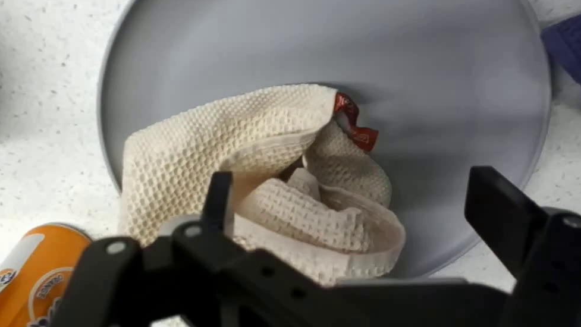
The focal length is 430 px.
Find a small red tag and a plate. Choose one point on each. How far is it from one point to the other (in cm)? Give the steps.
Small red tag: at (364, 135), depth ≈ 26.2 cm
Plate: at (380, 13), depth ≈ 23.9 cm
Difference in the image plane ≈ 6.7 cm
Depth difference = 26.2 − 23.9 = 2.3 cm
Total distance = √(difference in the image plane² + depth difference²) = √(6.7² + 2.3²) = 7.1 cm
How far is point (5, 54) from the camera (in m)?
0.257
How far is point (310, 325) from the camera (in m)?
0.074
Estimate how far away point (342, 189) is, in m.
0.244
